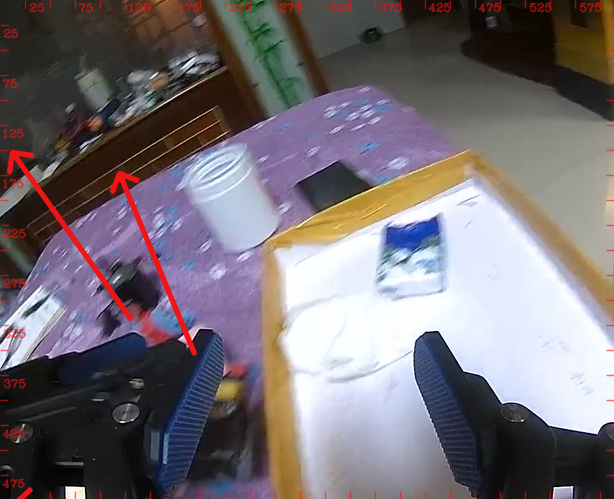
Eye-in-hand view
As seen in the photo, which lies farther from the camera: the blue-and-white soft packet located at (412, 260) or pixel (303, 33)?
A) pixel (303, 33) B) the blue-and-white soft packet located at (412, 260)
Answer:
A
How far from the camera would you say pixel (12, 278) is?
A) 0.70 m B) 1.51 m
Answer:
B
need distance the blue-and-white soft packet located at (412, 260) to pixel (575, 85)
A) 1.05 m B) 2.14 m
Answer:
B
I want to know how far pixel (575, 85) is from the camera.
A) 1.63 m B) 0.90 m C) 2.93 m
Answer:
A
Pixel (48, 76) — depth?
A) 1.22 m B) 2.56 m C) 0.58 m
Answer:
A
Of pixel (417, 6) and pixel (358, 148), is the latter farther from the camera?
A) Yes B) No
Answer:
B
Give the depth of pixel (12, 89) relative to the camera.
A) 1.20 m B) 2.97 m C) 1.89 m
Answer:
A
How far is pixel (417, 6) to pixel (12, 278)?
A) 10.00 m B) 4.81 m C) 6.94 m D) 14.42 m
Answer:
B
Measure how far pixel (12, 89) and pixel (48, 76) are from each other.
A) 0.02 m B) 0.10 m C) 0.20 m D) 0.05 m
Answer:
C
